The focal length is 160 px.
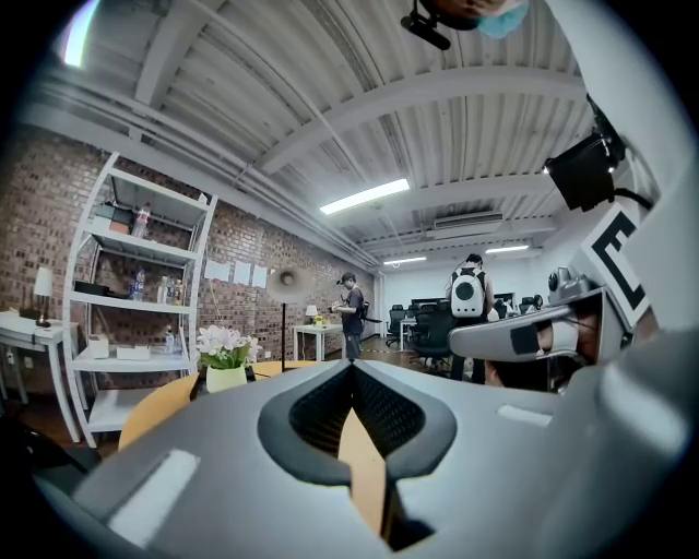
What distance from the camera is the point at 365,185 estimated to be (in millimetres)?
2363

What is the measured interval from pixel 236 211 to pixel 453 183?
3151mm

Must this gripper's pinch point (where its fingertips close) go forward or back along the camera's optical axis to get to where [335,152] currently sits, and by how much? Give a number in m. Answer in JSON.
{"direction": "forward", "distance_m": 1.649}

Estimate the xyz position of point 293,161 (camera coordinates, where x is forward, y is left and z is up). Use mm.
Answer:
(1847, 731, 1578)

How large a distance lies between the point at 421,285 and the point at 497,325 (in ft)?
17.56

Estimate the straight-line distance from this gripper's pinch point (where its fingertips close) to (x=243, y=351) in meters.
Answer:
0.48

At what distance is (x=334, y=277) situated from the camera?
3.81 m

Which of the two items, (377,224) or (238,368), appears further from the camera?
(377,224)

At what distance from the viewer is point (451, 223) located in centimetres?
282.9

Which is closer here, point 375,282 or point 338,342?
point 338,342

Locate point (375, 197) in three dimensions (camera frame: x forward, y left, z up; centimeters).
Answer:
(179.7, -31.3, 97.1)

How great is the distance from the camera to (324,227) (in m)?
2.97

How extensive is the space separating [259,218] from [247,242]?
43.8 centimetres

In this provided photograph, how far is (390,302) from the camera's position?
5.31 meters

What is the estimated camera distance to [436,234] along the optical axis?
317.0 cm

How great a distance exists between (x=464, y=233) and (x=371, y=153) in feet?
8.40

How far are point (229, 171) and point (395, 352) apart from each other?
4383 mm

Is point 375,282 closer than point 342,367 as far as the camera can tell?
No

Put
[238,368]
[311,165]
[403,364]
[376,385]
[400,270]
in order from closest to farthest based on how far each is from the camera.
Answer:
[376,385]
[238,368]
[311,165]
[403,364]
[400,270]

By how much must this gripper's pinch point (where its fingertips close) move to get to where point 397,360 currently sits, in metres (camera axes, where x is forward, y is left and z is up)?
(2.855, -0.943, -1.540)

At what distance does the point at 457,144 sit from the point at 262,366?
2.86 meters

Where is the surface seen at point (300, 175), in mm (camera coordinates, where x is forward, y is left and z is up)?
(2119, 693, 1529)

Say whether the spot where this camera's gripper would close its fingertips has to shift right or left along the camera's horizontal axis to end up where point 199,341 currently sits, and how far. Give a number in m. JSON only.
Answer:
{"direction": "left", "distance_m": 0.414}

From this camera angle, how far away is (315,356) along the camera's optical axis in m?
2.92

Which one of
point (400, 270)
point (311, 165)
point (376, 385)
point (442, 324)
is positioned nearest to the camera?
point (376, 385)

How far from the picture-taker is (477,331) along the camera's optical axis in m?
0.09

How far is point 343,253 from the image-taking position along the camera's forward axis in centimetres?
416.0
